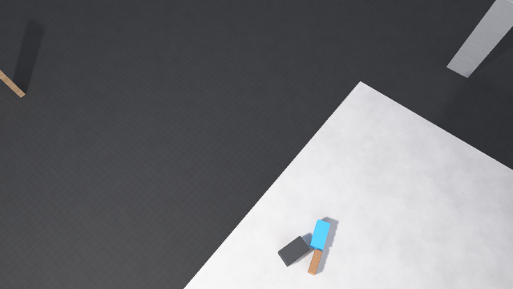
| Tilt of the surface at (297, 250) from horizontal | 1° |
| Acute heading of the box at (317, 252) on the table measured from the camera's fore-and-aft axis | 24° |
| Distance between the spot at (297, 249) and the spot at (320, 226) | 7 centimetres |
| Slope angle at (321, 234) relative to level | 0° |
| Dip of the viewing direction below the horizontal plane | 62° |
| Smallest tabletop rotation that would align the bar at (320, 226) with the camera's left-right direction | 69° |
